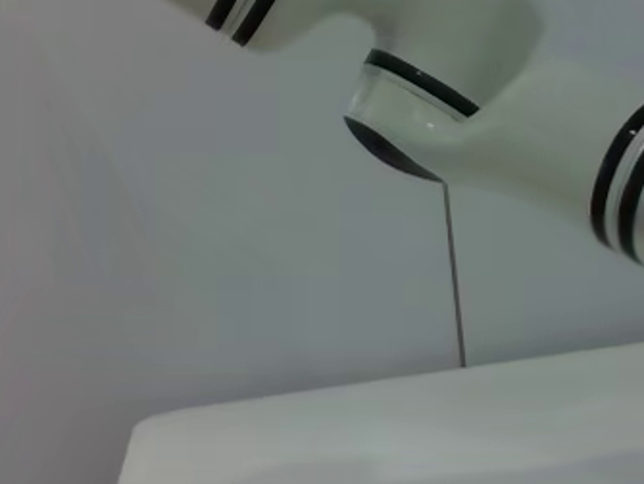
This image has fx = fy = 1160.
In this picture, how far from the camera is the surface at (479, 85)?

413 millimetres

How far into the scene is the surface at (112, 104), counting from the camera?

726 millimetres

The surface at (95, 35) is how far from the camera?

718 millimetres

